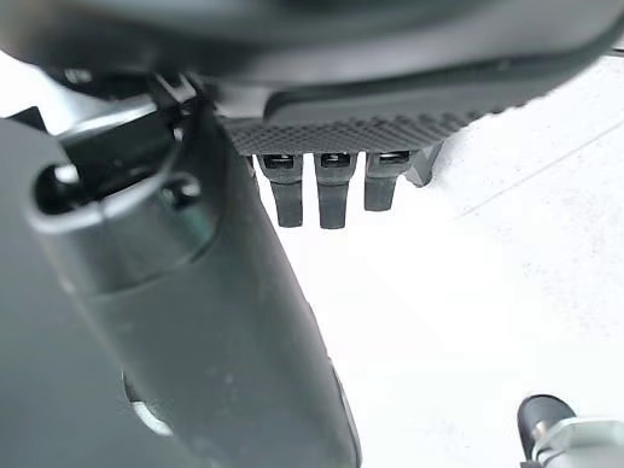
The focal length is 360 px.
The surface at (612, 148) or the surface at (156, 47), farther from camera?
The surface at (612, 148)
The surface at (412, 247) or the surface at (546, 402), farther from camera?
The surface at (412, 247)
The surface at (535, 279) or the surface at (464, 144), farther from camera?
The surface at (464, 144)
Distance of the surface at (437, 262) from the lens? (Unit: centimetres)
53.6 centimeters
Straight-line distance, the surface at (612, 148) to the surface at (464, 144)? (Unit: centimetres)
17.5 centimeters
